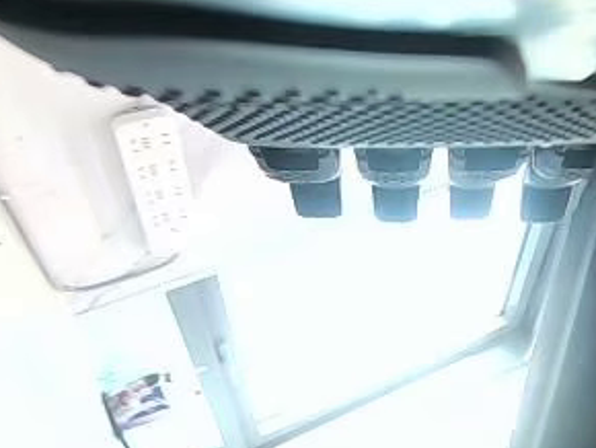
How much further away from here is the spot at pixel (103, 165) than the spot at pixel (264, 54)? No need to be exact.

About 80 cm.

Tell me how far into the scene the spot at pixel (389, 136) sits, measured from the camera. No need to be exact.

About 9 cm.

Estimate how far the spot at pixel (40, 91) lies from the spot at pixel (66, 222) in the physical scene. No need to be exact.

About 19 cm.

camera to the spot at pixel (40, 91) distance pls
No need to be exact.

About 78 cm.

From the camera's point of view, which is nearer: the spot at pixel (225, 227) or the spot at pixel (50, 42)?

The spot at pixel (50, 42).

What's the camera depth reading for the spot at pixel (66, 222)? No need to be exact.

About 91 cm.

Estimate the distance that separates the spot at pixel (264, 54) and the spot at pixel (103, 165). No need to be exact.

About 84 cm.

